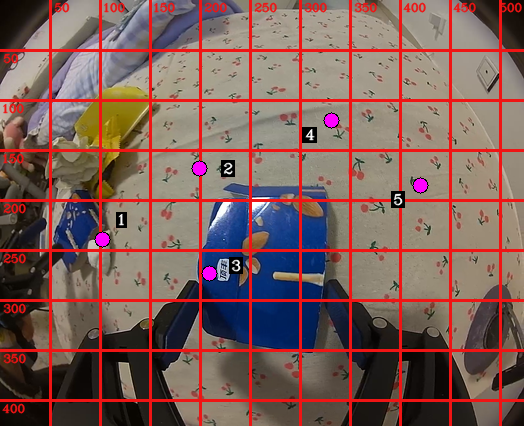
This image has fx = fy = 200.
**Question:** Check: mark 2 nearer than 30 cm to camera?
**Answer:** yes

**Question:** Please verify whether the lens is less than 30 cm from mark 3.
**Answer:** yes

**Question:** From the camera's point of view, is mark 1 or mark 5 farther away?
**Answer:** Mark 1 sits farther back.

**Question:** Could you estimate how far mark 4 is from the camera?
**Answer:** The depth is 14.1 cm.

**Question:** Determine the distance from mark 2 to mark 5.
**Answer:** My estimate is 17.8 cm.

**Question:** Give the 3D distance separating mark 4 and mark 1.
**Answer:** It comes to 24.2 cm.

